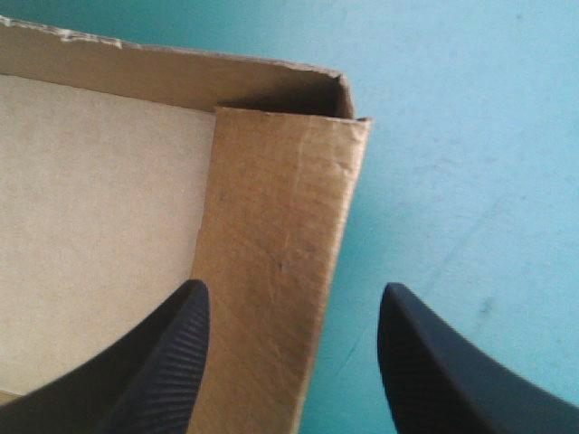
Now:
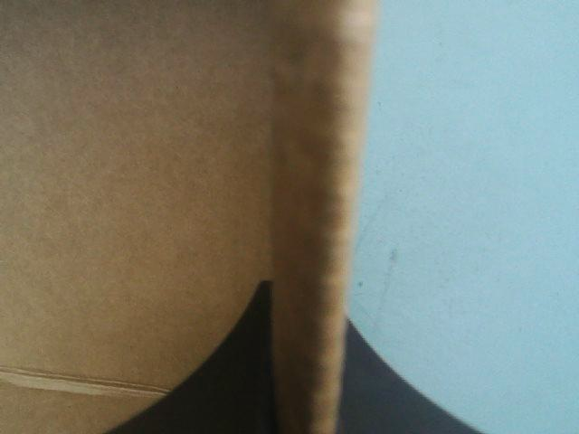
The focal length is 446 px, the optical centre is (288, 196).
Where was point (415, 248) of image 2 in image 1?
[527, 303]
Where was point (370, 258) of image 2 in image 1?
[445, 311]
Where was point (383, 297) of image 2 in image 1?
hidden
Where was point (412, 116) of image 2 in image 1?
[574, 49]
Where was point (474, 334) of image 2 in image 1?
out of view
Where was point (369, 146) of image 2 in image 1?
[478, 106]
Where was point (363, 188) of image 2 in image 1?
[452, 188]
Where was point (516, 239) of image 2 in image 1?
out of view
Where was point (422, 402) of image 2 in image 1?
on the gripper
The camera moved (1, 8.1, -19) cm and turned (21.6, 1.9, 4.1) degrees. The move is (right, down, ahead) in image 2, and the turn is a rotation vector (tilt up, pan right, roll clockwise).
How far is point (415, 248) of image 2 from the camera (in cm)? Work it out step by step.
Match in image 1: (527, 303)
Lens distortion: small
Without the rotation = (527, 303) rotated by (-21.6, -1.9, -4.1) degrees = (563, 483)
Shift in y = 483 - 248 = 235 px
Pixels from centre = 483 - 196 = 287 px
Depth = (focal length × move down - pixels from centre × move ahead) / shift = (446 × 8.1 - 287 × (-19)) / 235 = (3612.6 - (-5453)) / 235 = 9065.6 / 235 = 38.6 cm
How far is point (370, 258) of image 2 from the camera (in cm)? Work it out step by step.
Match in image 1: (445, 311)
Lens distortion: small
Without the rotation = (445, 311) rotated by (-21.6, -1.9, -4.1) degrees = (472, 503)
Shift in y = 503 - 258 = 245 px
Pixels from centre = 503 - 196 = 307 px
Depth = (focal length × move down - pixels from centre × move ahead) / shift = (446 × 8.1 - 307 × (-19)) / 245 = (3612.6 - (-5833)) / 245 = 9445.6 / 245 = 38.6 cm
